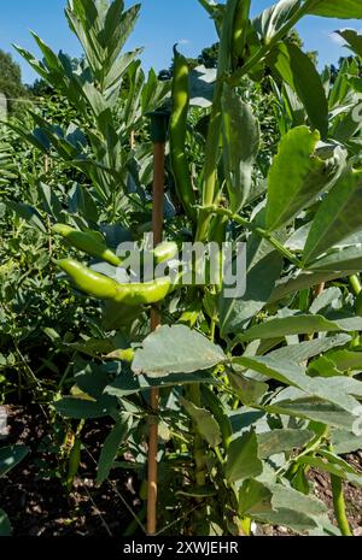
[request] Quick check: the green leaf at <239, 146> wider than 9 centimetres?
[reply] no
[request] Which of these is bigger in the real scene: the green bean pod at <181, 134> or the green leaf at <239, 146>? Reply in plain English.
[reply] It's the green bean pod.
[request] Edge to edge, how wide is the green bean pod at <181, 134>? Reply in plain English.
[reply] Somewhere near 1.8 centimetres.
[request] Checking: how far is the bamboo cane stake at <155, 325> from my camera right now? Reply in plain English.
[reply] The depth is 115.8 centimetres.
